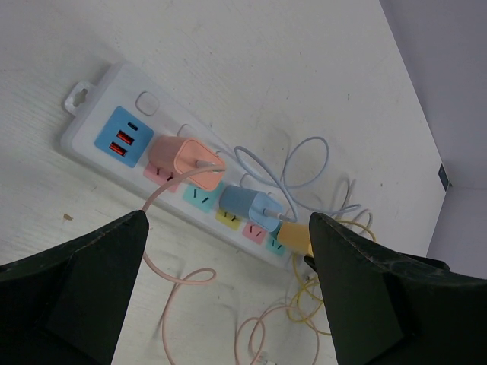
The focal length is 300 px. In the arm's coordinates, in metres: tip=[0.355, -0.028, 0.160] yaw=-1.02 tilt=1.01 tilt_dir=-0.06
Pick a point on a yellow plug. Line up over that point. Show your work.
Yellow plug: pixel (293, 236)
Where the gripper would land: (120, 190)
Offset right in the image ≈ 0.155 m
Offset up in the image ≈ -0.057 m
Image right, in the arm's axes = (cos(yaw), sin(yaw)) = (cos(-1.02), sin(-1.02)) = (0.523, -0.852)
Image up, in the arm's axes = (-sin(yaw), cos(yaw)) = (0.852, 0.523)
Move = offset right × image right + offset up × image up = 0.155 × (0.523, -0.852) + (-0.057) × (0.852, 0.523) = (0.033, -0.162) m
Target = tip + move = (0.355, -0.028) + (0.033, -0.162) = (0.388, -0.190) m
Length of the move = √(0.033² + (-0.162)²) = 0.165 m
Lined up before the move (within 0.02 m)? 0.165 ≥ 0.02, so no
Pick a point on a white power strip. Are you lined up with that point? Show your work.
White power strip: pixel (127, 103)
Where the gripper would land: (120, 190)
Offset right in the image ≈ -0.003 m
Offset up in the image ≈ 0.068 m
Image right, in the arm's axes = (cos(yaw), sin(yaw)) = (cos(-1.02), sin(-1.02)) = (0.523, -0.852)
Image up, in the arm's axes = (-sin(yaw), cos(yaw)) = (0.852, 0.523)
Move = offset right × image right + offset up × image up = -0.003 × (0.523, -0.852) + 0.068 × (0.852, 0.523) = (0.056, 0.038) m
Target = tip + move = (0.355, -0.028) + (0.056, 0.038) = (0.411, 0.010) m
Length of the move = √(0.056² + 0.038²) = 0.068 m
Lined up (within 0.02 m)? 0.068 ≥ 0.02, so no
